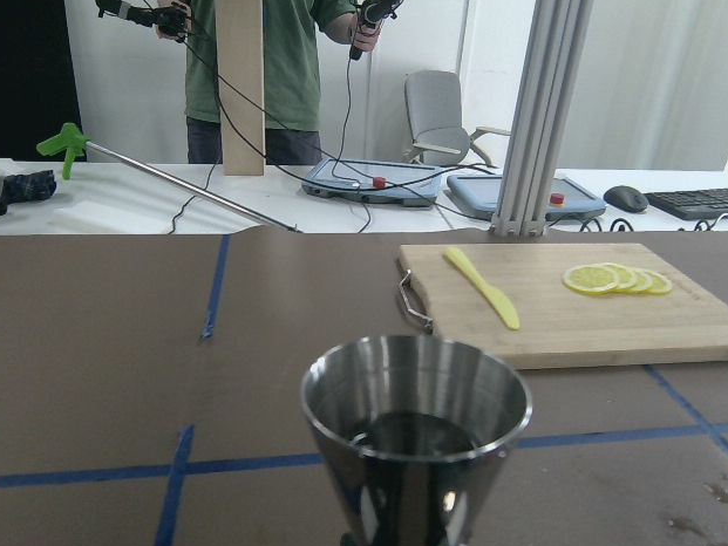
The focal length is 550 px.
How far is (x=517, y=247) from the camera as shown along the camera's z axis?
2.249ft

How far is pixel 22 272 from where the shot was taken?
59.2 cm

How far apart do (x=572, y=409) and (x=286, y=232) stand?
1.408 ft

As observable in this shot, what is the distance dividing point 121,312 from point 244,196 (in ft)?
2.17

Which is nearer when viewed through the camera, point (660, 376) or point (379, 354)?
point (379, 354)

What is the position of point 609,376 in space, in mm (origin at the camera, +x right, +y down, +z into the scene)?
(217, 92, 482)

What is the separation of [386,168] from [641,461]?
97.3 cm

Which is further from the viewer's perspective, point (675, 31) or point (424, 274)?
point (675, 31)

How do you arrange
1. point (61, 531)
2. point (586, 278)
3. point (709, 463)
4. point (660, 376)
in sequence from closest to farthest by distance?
point (61, 531), point (709, 463), point (660, 376), point (586, 278)

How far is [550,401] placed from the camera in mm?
448

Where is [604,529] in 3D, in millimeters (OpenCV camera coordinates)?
(150, 160, 338)

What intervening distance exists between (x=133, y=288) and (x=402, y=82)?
7.287ft

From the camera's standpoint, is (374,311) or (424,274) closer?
(374,311)

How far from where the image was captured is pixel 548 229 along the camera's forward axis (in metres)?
0.77

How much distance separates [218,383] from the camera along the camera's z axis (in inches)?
17.49

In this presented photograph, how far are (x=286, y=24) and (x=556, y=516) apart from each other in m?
1.38

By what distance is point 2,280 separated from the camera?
57.4 cm

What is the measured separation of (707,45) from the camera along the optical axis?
228.1 centimetres

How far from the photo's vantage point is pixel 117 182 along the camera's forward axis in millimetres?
1197

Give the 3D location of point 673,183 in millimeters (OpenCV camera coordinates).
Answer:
(820, -238, 1442)

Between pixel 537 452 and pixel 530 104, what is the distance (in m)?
0.45

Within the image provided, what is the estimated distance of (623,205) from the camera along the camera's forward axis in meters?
1.23

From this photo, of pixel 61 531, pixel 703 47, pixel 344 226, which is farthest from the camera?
pixel 703 47
